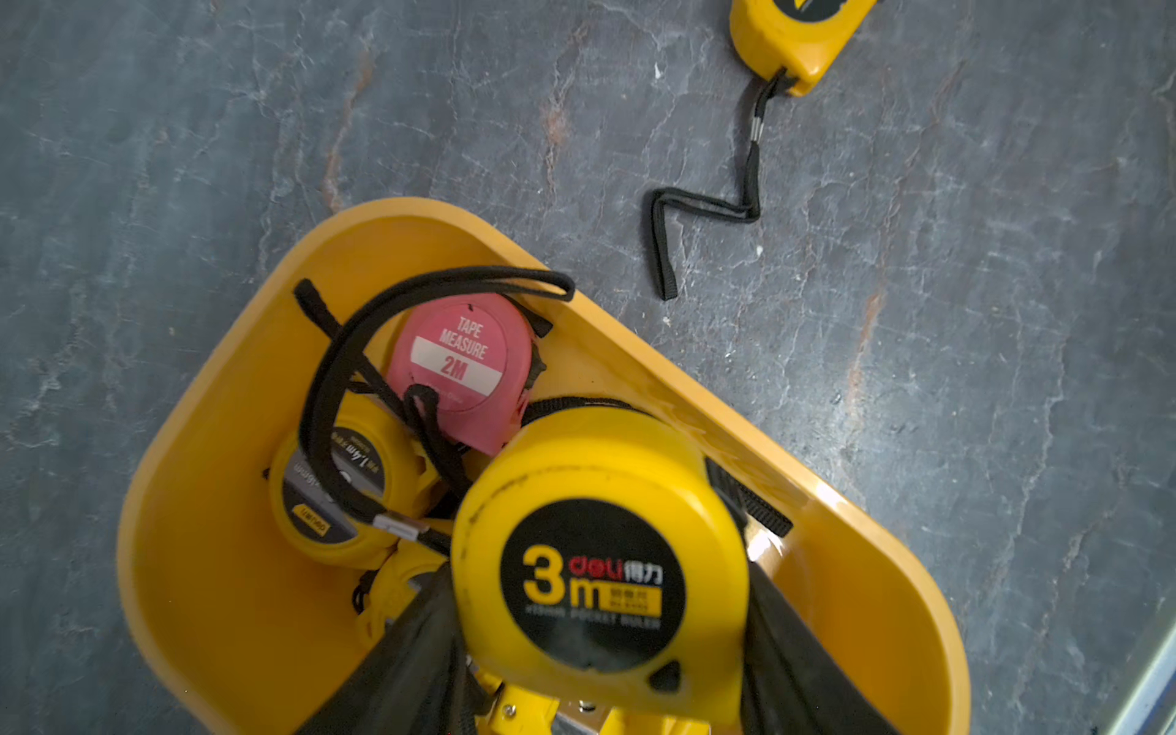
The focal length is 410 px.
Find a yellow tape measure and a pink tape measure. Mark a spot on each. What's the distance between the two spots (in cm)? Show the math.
Yellow tape measure: at (794, 34), depth: about 16.9 cm
Pink tape measure: at (467, 350), depth: about 16.4 cm
Gap in the image plane: about 18.0 cm
Depth gap = 16.9 - 16.4 = 0.5 cm
Straight-line distance = sqrt(gap in the image plane^2 + depth gap^2) = sqrt(18.0^2 + 0.5^2) = 18.0 cm
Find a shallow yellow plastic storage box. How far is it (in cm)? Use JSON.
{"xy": [239, 614], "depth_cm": 14.1}
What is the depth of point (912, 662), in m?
0.123
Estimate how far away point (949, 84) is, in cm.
18.9
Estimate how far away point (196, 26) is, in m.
0.208
